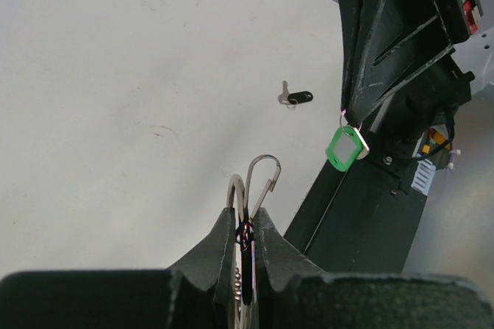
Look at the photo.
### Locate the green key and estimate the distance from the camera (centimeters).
(346, 148), 22.0 centimetres

